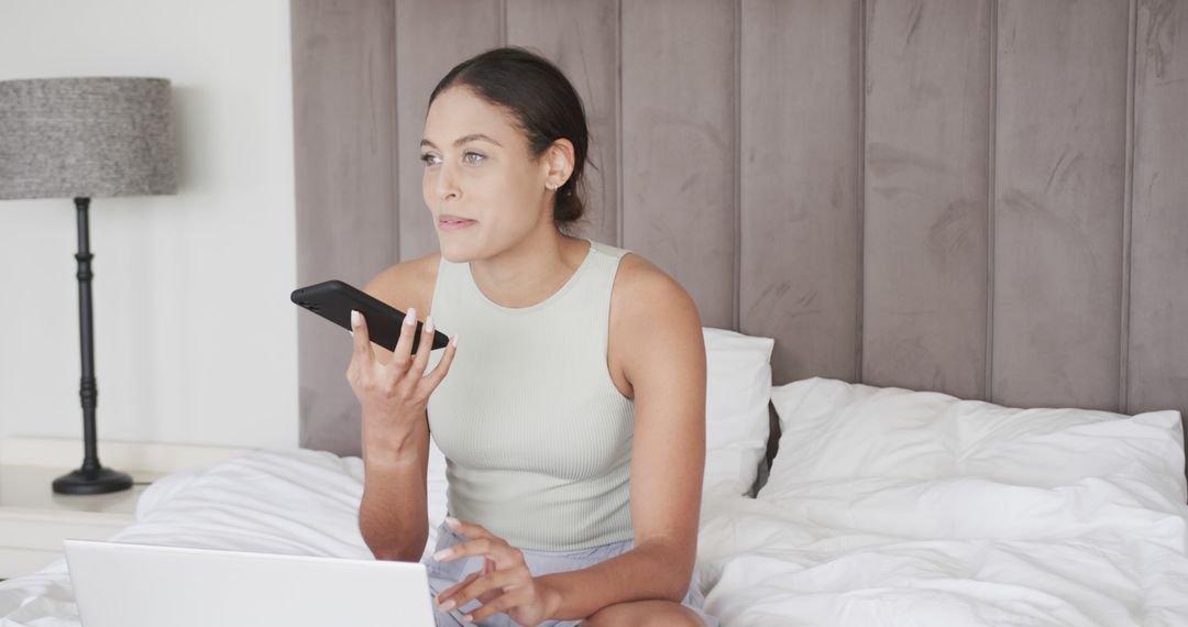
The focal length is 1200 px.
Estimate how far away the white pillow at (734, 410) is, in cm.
221.3
